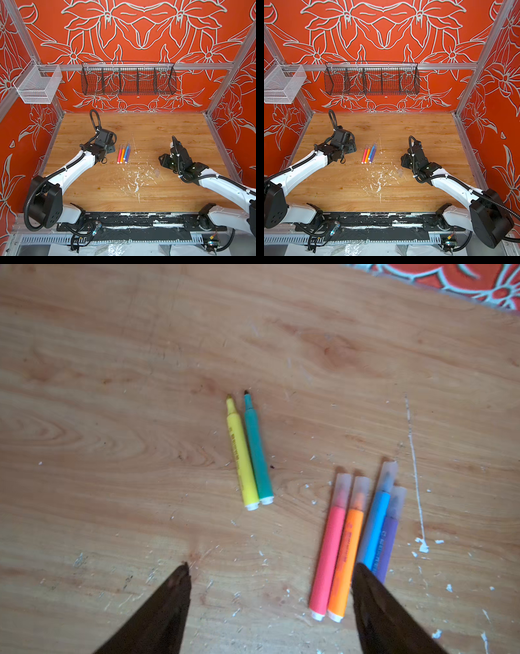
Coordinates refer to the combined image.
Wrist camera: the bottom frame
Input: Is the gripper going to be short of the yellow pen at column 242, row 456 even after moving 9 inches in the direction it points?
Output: nope
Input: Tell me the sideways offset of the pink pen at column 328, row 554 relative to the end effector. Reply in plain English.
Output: 2.4 inches to the right, roughly.
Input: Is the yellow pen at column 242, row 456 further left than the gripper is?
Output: yep
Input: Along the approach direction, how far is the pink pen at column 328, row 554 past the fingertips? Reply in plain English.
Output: About 3.5 inches.
